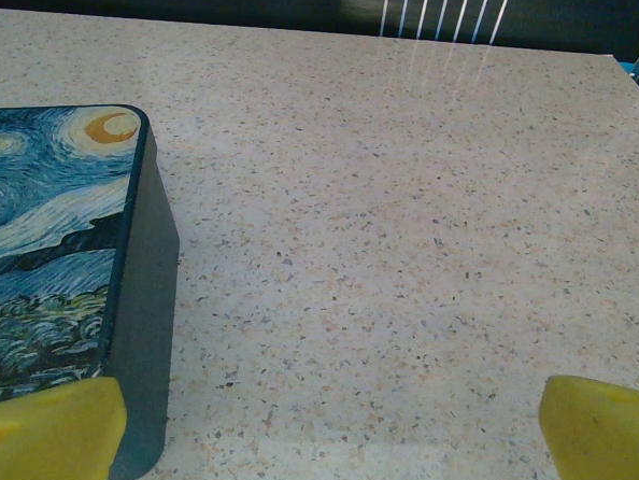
**closer to camera: pixel (357, 245) or pixel (344, 407)?
A) pixel (357, 245)
B) pixel (344, 407)**
B

**Give the 3D distance separating pixel (559, 383) and pixel (592, 54).
A) 465 millimetres
B) 225 millimetres**
A

**Say how far pixel (185, 141) is from pixel (344, 407).
A) 200 millimetres
B) 39 millimetres
C) 116 millimetres
D) 67 millimetres**
A

**Is the camera more than 800 millimetres away from pixel (606, 6)?
A) Yes
B) No**
B

**For this image, determine the depth of pixel (635, 432).
A) 66 millimetres
B) 45 millimetres
C) 97 millimetres
D) 142 millimetres**
A

**Pixel (592, 54) is how far from the camera?
A) 263 millimetres
B) 162 millimetres
C) 425 millimetres**
C

